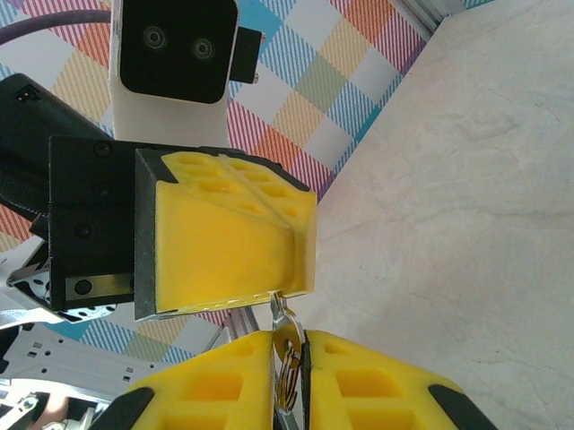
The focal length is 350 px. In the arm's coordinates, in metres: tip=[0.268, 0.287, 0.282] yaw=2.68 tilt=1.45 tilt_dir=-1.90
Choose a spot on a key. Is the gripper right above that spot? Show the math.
Key: at (285, 353)
Going straight down, the gripper lands at: (288, 348)
Gap right in the picture ≈ 0.004 m
Gap up in the picture ≈ -0.005 m
Picture right, in the arm's axes = (cos(yaw), sin(yaw)) = (cos(2.68), sin(2.68)) = (-0.895, 0.445)
Picture up, in the arm's axes = (-sin(yaw), cos(yaw)) = (-0.445, -0.895)
Move = gap right × picture right + gap up × picture up = 0.004 × (-0.895, 0.445) + (-0.005) × (-0.445, -0.895) = (-0.001, 0.006) m
New position = tip + move = (0.268, 0.287) + (-0.001, 0.006) = (0.267, 0.293) m
Length of the move = √((-0.001)² + 0.006²) = 0.006 m
Lined up (within 0.02 m)? 0.006 < 0.02, so yes
